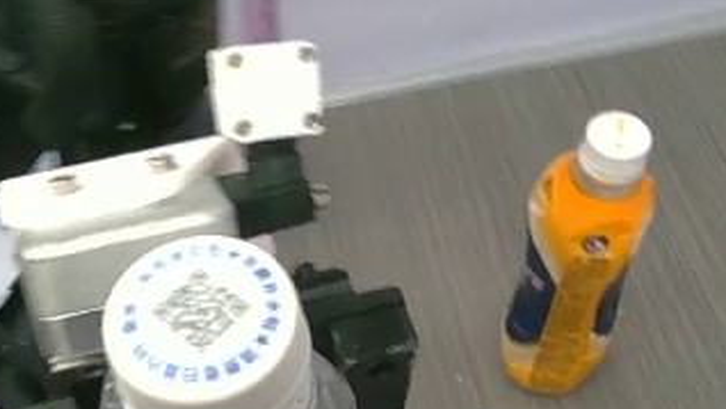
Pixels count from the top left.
When painting this scene from back to front, would the white cap near (208, 339) be painted before the orange bottle near (592, 199)? No.
If a pointer moved straight across the picture from left to right, would it pass the white cap near (208, 339) before the orange bottle near (592, 199)? Yes.
Suppose the robot's fingers can barely span the orange bottle near (592, 199). Would they span the white cap near (208, 339)? Yes.
Would a hand coming straight in from the left edge of the frame pass the orange bottle near (592, 199)'s horizontal position before reaching the white cap near (208, 339)'s? No.
